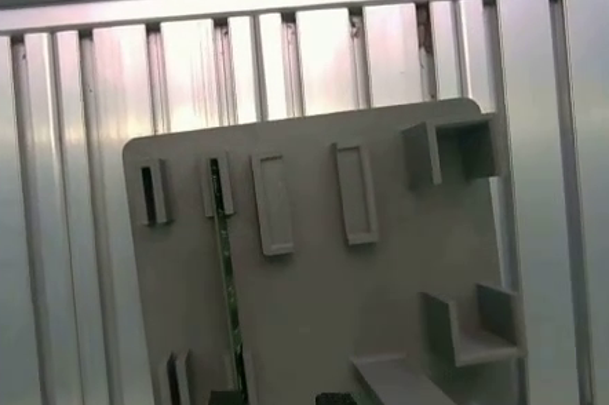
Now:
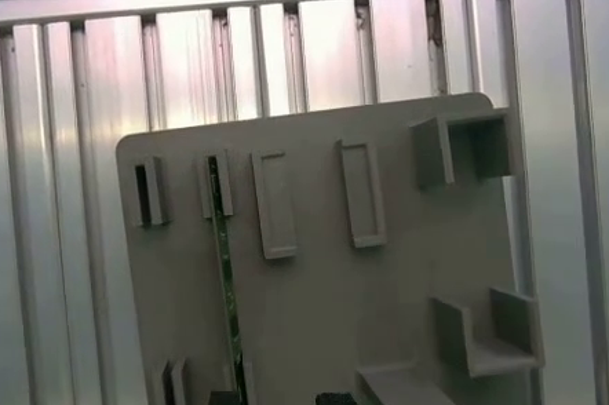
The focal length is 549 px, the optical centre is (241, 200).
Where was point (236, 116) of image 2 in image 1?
[236, 120]
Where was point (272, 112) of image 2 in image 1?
[270, 116]
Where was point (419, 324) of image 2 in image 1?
[410, 317]
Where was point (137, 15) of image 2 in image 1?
[141, 24]
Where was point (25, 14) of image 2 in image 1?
[36, 23]
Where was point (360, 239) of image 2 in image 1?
[353, 236]
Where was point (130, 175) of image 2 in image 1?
[136, 176]
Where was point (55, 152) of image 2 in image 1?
[65, 155]
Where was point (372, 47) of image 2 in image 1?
[366, 54]
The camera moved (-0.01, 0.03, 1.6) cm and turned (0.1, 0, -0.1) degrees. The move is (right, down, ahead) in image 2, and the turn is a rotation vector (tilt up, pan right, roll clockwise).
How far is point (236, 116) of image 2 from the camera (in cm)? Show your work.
Same point in image 1: (236, 120)
Lens distortion: small
Without the rotation = (236, 120) rotated by (-0.1, 0, 0.1) degrees = (236, 121)
Disparity in y = 121 - 116 = 5 px, too small to triangulate
Depth ~ 30.2 cm
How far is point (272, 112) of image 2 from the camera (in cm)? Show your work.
Same point in image 1: (270, 116)
Lens distortion: small
Without the rotation = (270, 116) rotated by (-0.1, 0, 0.1) degrees = (270, 117)
Disparity in y = 117 - 112 = 5 px, too small to triangulate
Depth ~ 30.2 cm
